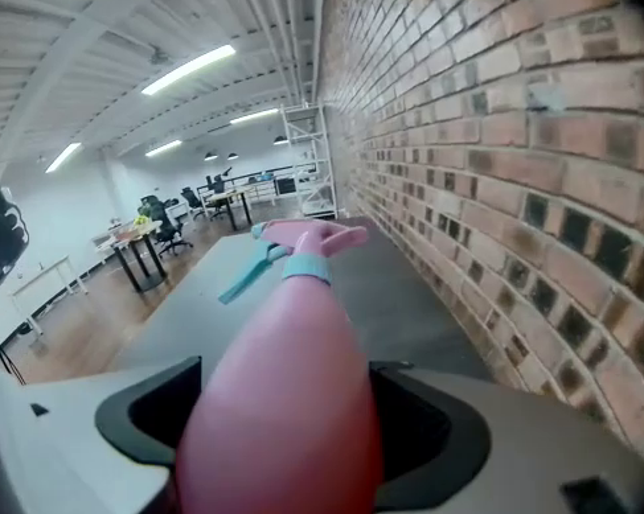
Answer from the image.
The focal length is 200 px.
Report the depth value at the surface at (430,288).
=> 0.497 m
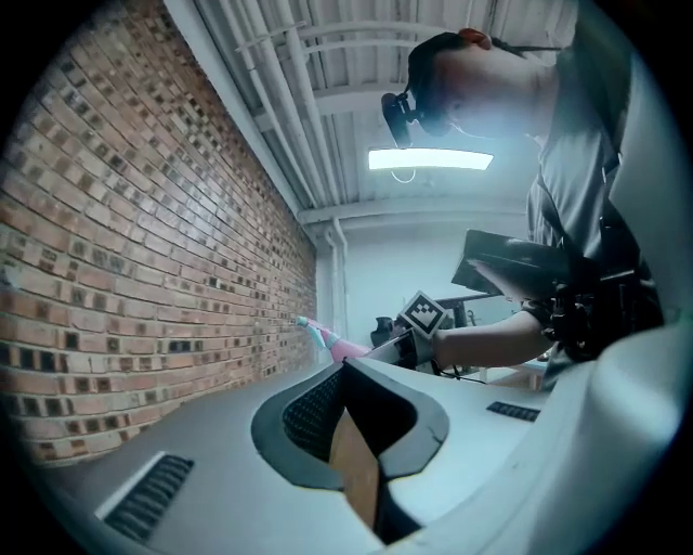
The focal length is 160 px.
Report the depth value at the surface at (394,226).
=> 2.524 m
